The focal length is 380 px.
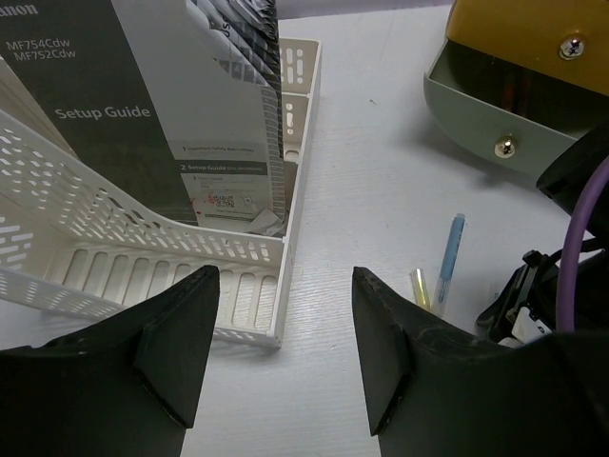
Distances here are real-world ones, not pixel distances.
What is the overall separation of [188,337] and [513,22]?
1.360 feet

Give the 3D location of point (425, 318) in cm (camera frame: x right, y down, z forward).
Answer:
(3.2, 2.1, 9.2)

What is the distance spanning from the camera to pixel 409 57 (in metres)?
0.522

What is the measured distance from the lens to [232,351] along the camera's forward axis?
1.223 feet

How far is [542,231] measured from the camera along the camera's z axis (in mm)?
419

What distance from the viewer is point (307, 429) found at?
0.346m

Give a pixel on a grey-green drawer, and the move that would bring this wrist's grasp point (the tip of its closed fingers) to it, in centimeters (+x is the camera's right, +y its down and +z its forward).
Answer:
(485, 105), offset (19.4, -14.4, 22.2)

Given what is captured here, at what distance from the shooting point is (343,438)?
13.48 inches

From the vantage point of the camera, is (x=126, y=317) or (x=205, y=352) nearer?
(x=126, y=317)

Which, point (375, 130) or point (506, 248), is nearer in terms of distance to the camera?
point (506, 248)

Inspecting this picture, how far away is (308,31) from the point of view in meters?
0.545

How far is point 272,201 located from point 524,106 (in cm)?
33.2

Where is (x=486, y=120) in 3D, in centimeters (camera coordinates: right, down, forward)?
(19.7, -11.6, 38.6)

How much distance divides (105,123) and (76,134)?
3.2 centimetres

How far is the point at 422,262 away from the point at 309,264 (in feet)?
0.402

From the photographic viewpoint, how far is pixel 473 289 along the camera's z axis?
39.4 cm

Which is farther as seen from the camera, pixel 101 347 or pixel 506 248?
pixel 506 248

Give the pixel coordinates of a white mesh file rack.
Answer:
(238,252)

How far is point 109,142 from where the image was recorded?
316 millimetres
